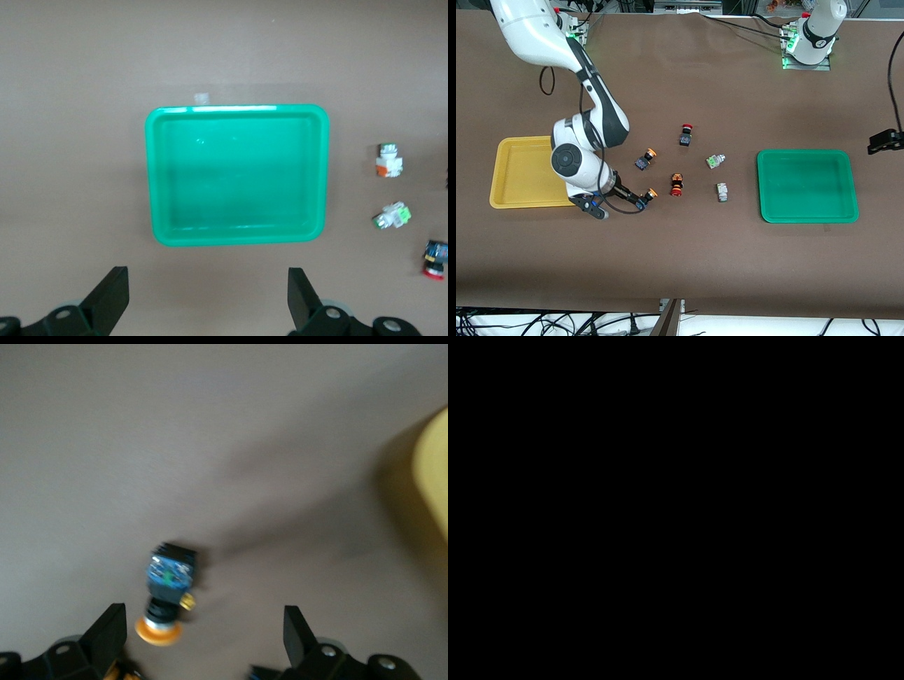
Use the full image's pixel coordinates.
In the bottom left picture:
- Nearer to camera: the spot at pixel column 376, row 572, or the yellow tray located at column 430, row 484?
- The yellow tray located at column 430, row 484.
- Nearer to camera: the spot at pixel column 35, row 539, or the spot at pixel column 353, row 540?
- The spot at pixel column 353, row 540.
- How far into the scene is the spot at pixel column 156, row 412, counting from the camera (cm)?
- About 21.8 cm.
- How much distance lies between the yellow tray located at column 430, row 484 and the spot at pixel column 334, row 510, point to point (cm)?
- About 6.5 cm.
- I'd like the distance from the camera to the spot at pixel column 115, row 442. (Unit: cm)
- About 22.7 cm.
- How far from the spot at pixel column 35, row 539 is the spot at pixel column 353, row 540 (cm)?
- About 29.0 cm.
- What's the depth of the spot at pixel column 350, row 541 in this frame (cm)?
- About 22.1 cm.
